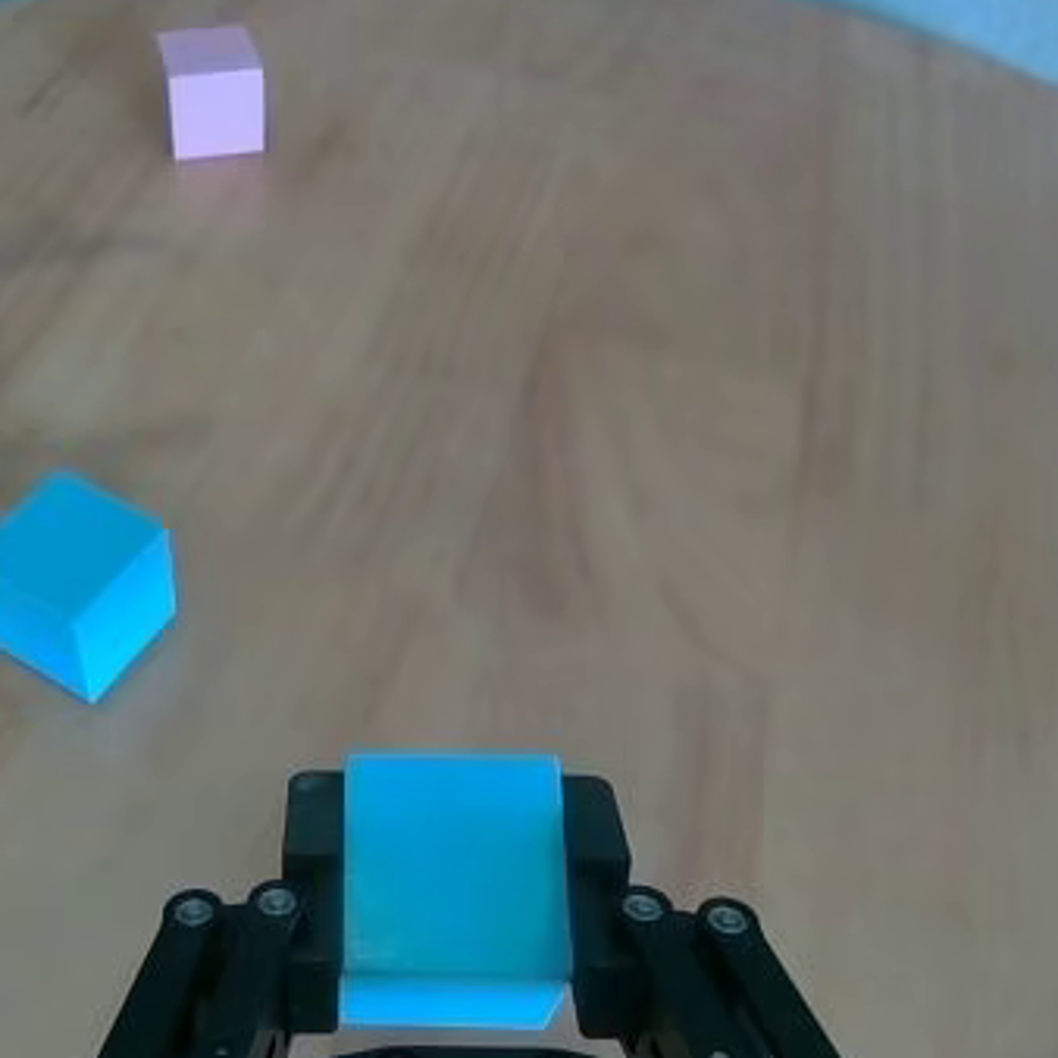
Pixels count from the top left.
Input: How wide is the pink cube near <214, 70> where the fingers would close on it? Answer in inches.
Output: roughly 1.1 inches
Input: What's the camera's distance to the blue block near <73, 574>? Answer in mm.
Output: roughly 251 millimeters
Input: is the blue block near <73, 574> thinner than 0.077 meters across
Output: yes
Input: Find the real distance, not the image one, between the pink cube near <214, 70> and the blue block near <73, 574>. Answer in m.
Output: roughly 0.202 meters
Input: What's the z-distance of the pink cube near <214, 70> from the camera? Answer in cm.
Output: roughly 38.8 centimeters
